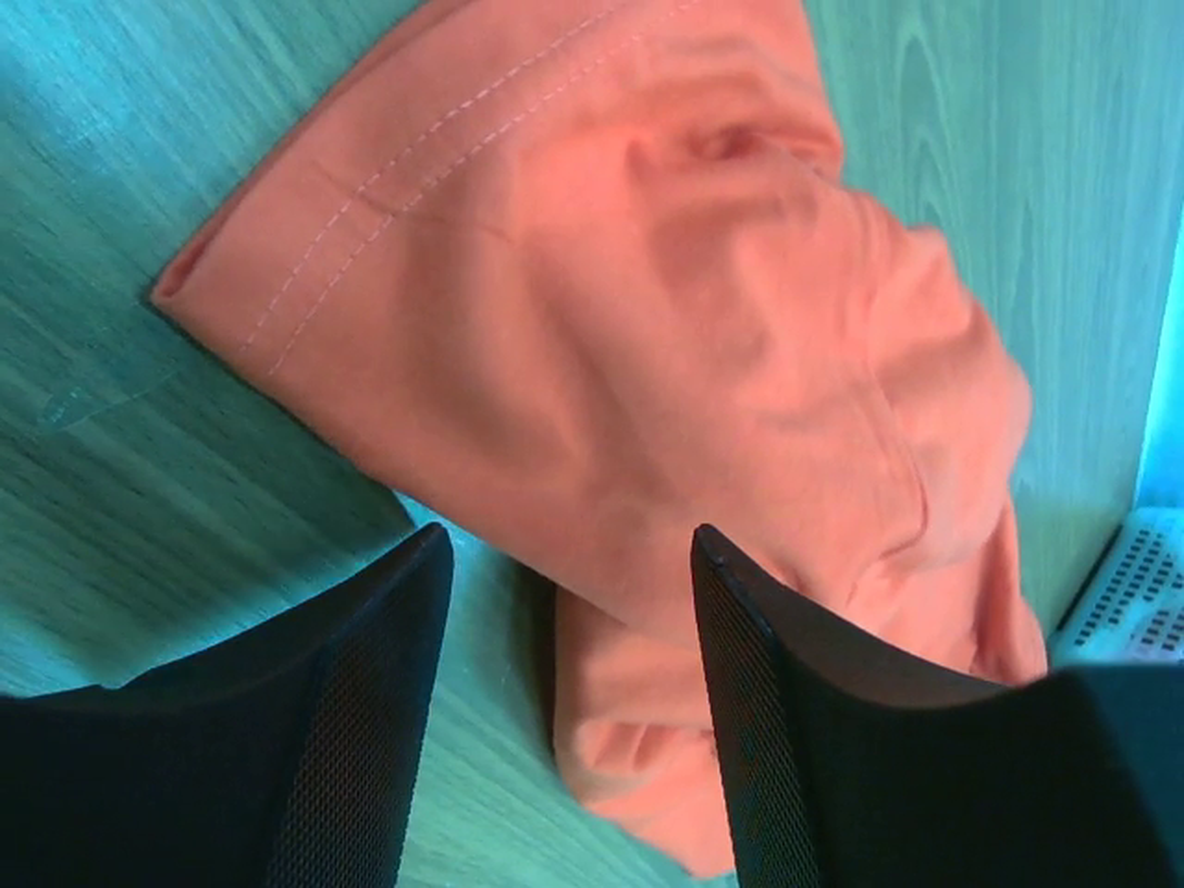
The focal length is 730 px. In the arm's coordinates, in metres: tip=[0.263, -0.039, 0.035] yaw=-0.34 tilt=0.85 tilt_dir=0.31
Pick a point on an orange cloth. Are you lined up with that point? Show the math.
Orange cloth: pixel (557, 269)
Going straight down, the gripper lands at: (551, 535)
Gap right in the picture: about 0.012 m
Gap up in the picture: about 0.053 m
Picture right, in the arm's axes = (cos(yaw), sin(yaw)) = (cos(-0.34), sin(-0.34)) = (0.943, -0.333)
Picture up, in the arm's axes = (-sin(yaw), cos(yaw)) = (0.333, 0.943)
Move = gap right * picture right + gap up * picture up = 0.012 * (0.943, -0.333) + 0.053 * (0.333, 0.943) = (0.029, 0.046) m
New position = tip + move = (0.263, -0.039) + (0.029, 0.046) = (0.292, 0.007) m
Length of the move = sqrt(0.029^2 + 0.046^2) = 0.054 m
Lined up (within 0.02 m)? 0.054 >= 0.02, so no
